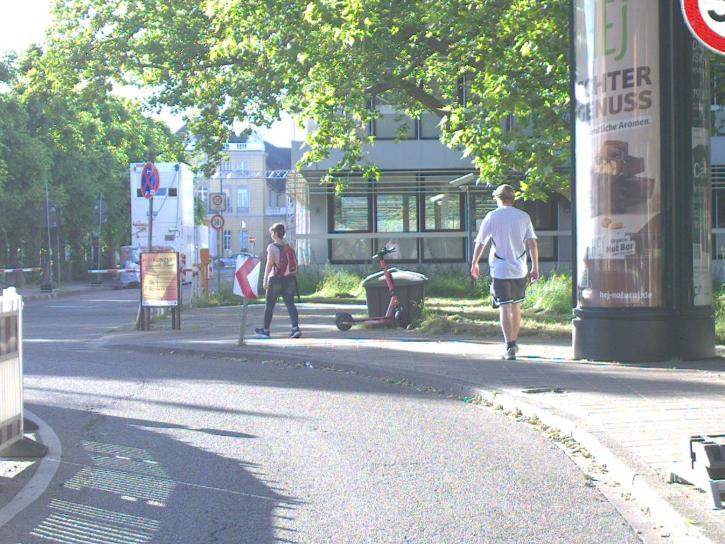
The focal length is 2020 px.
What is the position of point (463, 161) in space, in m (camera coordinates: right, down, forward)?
(3.01, -3.28, 60.36)

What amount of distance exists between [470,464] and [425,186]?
4708 centimetres

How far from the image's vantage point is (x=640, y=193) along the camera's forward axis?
21.2m

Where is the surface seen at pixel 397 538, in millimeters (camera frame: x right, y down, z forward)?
(177, 1344, 10296)

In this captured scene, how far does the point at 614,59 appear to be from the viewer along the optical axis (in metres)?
21.4

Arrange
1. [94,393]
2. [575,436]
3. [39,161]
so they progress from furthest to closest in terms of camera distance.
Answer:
[39,161] → [94,393] → [575,436]

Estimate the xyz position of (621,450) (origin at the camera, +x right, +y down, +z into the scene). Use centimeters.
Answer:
(170, 117, 1330)

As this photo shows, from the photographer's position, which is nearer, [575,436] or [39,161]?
[575,436]

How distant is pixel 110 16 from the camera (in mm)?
42393

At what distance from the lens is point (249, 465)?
13.5m

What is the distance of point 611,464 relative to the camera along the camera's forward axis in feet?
44.3

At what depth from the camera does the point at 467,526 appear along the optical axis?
10698mm

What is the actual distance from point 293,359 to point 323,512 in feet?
41.1

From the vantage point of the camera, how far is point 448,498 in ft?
38.7

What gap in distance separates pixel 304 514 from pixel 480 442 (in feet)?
13.0

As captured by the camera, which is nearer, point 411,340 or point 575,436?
point 575,436

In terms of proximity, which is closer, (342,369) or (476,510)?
(476,510)

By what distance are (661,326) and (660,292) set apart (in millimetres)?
354

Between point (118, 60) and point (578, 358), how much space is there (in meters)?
23.3

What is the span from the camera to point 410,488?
1237cm

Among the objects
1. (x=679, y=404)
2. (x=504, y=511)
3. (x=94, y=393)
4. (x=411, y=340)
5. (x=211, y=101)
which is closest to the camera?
(x=504, y=511)

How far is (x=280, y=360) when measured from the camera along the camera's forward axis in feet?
78.3

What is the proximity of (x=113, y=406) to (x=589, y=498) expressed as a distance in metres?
7.52
